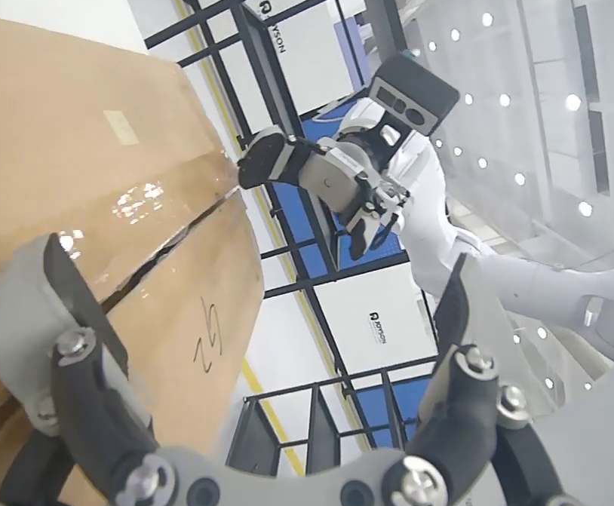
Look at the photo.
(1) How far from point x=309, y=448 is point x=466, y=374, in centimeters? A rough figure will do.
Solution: Roughly 154 centimeters
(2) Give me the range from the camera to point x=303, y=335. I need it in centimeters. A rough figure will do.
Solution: Roughly 314 centimeters
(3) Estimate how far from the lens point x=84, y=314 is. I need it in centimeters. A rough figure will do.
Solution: Roughly 8 centimeters
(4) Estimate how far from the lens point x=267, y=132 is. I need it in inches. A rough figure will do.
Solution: Roughly 12 inches
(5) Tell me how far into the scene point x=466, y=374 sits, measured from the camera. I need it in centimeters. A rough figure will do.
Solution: Roughly 8 centimeters
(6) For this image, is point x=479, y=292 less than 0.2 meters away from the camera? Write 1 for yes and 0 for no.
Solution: 1
